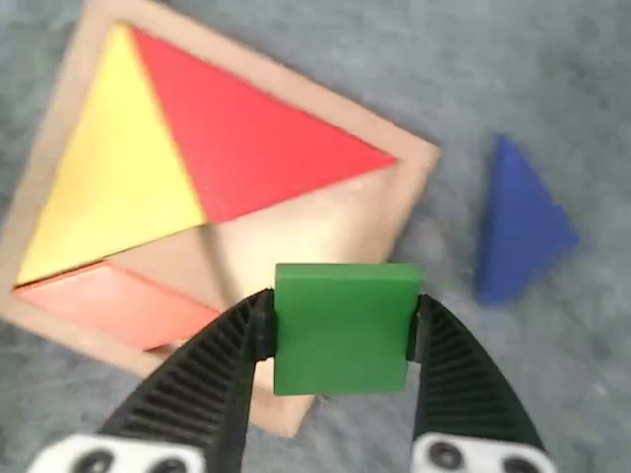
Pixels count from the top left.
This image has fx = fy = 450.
Measured from the camera, point (521, 74) sits behind the green square at pixel (342, 328) by 0.040 m.
The distance from the camera to the blue triangle at pixel (518, 227) is 0.161 m.
Straight-line distance, the blue triangle at pixel (518, 227) to the green square at pixel (342, 328): 0.082 m.
Straight-line distance, point (397, 79) to point (46, 190): 0.129 m.
The estimated depth of point (282, 227) from the camera is 0.164 m.
Point (46, 190) has a depth from the camera of 0.156 m.
From the viewpoint of this photo, point (397, 79) is 0.160 m away.
